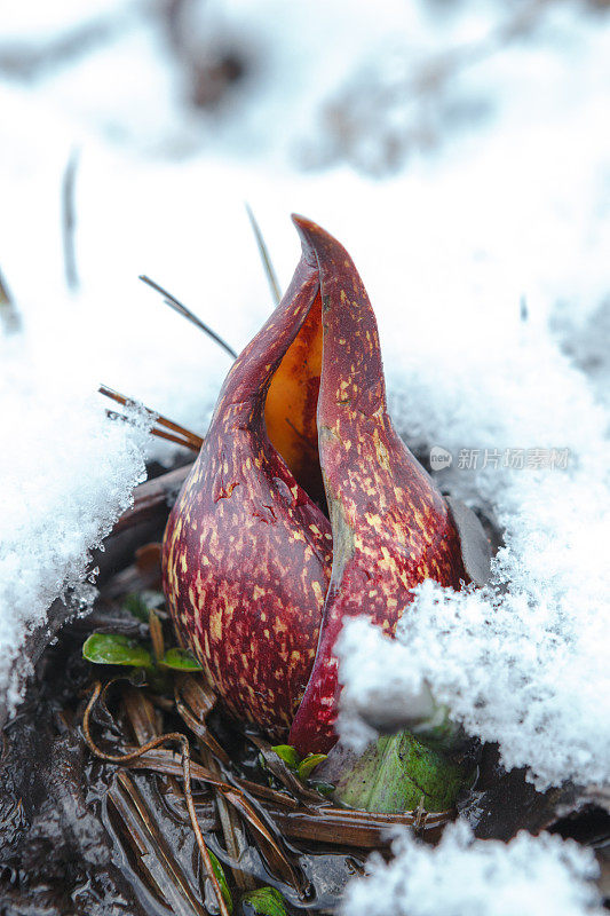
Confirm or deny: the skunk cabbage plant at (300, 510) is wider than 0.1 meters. no
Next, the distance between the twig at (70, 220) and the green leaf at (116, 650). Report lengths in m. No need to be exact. ~0.15 meters
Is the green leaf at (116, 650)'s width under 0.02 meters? yes
